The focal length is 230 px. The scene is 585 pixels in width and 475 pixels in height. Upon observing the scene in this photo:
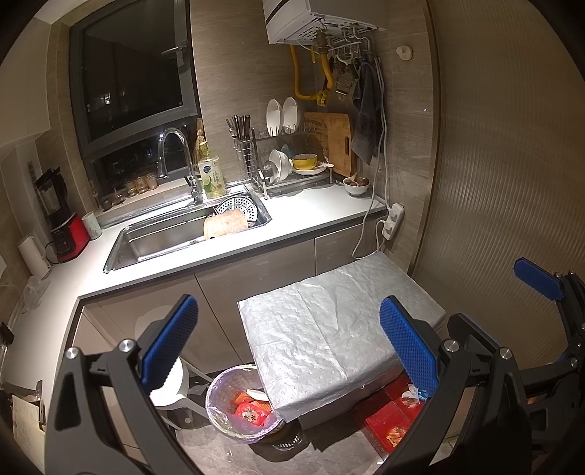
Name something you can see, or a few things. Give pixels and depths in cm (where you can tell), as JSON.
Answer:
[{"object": "covered table", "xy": [329, 336], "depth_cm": 58.5}, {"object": "lined bin", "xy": [238, 409], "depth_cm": 65.8}, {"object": "red boxes", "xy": [391, 424]}]

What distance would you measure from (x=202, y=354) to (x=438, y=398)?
1166mm

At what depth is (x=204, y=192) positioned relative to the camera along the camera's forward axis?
1133mm

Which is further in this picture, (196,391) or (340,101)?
(196,391)

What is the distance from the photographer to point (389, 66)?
56.7 centimetres

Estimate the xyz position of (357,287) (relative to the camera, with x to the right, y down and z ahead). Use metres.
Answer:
(0.235, 0.168, 0.732)

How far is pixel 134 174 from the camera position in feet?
3.623

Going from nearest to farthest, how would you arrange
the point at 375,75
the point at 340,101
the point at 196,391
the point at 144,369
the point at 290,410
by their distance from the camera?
1. the point at 144,369
2. the point at 290,410
3. the point at 375,75
4. the point at 340,101
5. the point at 196,391

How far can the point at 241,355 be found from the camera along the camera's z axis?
106.9 cm

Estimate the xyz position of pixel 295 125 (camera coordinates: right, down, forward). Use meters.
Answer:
(0.034, -0.515, 0.937)

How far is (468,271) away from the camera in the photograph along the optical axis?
523 mm

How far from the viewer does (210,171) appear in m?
1.030

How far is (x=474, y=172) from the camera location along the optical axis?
16.73 inches

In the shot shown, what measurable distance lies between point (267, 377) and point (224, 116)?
113.5 centimetres

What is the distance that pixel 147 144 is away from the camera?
1063 mm

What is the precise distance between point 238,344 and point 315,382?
64.2cm

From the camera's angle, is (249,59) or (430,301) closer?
(430,301)

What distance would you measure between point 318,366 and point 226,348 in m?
0.652
